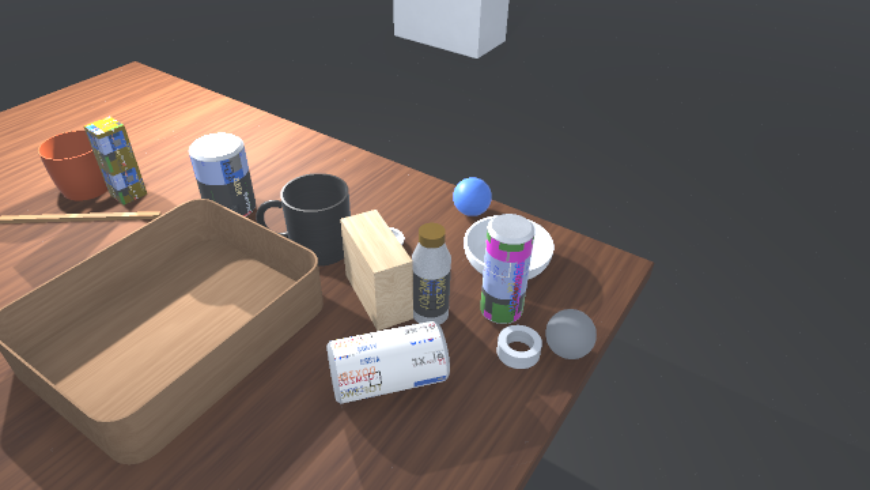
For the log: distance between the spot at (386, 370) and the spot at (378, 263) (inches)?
5.0 inches.
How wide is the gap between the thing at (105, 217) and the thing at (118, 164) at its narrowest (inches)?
1.0 inches.
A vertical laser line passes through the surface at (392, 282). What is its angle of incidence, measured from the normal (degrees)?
90 degrees.
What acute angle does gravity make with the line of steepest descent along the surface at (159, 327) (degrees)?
90 degrees.
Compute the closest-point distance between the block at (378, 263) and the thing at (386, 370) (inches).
1.7 inches.
